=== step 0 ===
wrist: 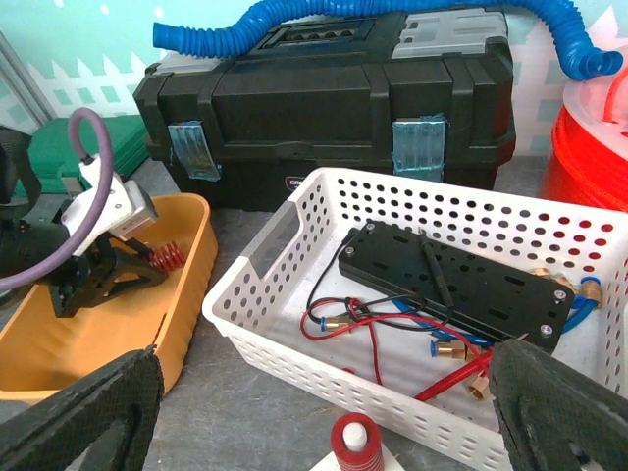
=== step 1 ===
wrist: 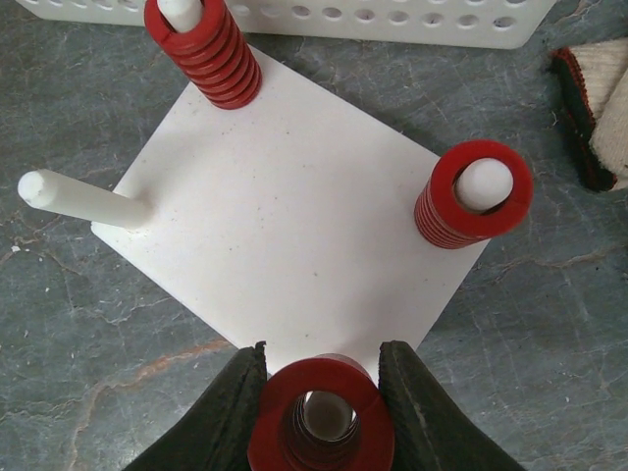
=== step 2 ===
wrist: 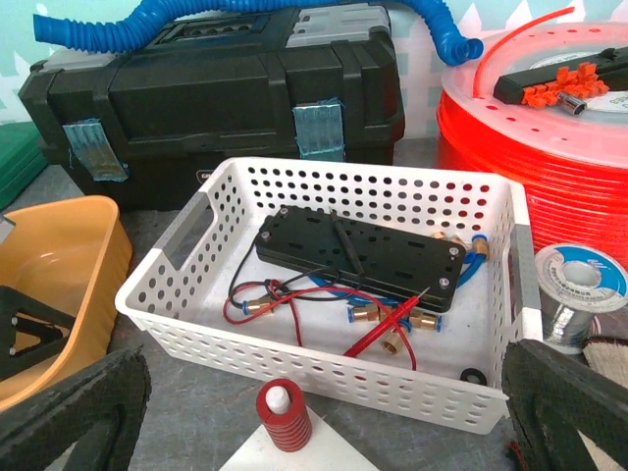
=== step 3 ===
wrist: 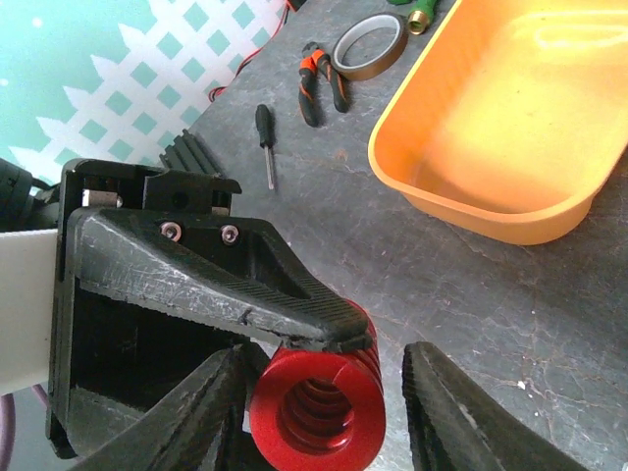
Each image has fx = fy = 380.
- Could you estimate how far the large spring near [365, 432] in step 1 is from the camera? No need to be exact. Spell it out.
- Eight centimetres.
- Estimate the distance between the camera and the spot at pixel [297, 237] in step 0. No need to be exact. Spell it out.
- Thirty-nine centimetres.
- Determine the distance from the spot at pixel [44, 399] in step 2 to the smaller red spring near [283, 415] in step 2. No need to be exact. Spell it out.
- Eighteen centimetres.
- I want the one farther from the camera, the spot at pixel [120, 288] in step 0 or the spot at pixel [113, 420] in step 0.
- The spot at pixel [120, 288] in step 0.
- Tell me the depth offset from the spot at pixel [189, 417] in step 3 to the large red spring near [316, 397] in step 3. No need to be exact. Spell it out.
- Three centimetres.
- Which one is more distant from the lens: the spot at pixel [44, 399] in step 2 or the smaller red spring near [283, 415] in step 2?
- The smaller red spring near [283, 415] in step 2.
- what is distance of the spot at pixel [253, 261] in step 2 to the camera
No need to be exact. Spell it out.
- Forty-one centimetres.
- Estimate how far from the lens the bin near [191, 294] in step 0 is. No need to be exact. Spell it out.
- Thirty-five centimetres.
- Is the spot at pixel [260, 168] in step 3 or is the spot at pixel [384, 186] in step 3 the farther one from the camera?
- The spot at pixel [260, 168] in step 3.
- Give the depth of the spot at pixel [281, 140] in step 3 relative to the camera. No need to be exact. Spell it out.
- Forty-seven centimetres.
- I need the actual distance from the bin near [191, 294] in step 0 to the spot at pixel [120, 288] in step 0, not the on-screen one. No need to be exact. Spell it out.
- Eight centimetres.
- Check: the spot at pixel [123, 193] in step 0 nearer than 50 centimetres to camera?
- Yes.
